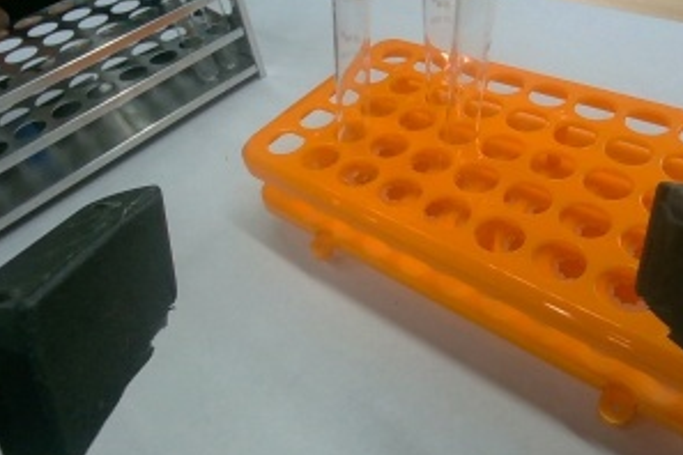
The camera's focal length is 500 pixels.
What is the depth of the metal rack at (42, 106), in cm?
30.7
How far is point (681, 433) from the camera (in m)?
0.16
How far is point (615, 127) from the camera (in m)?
0.21
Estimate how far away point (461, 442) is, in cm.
18.0
